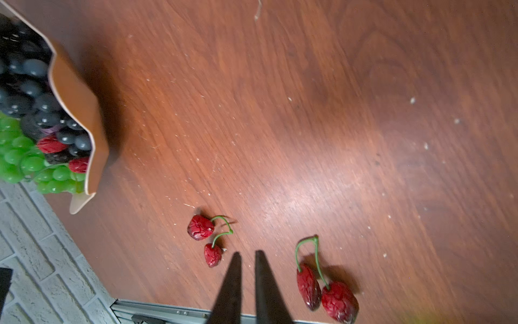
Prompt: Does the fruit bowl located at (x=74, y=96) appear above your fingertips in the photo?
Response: yes

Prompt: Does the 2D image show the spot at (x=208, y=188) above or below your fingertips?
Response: above

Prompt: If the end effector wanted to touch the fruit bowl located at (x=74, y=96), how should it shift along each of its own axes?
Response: left by 0.174m, up by 0.057m, forward by 0.132m

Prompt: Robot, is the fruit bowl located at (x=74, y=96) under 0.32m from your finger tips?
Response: yes

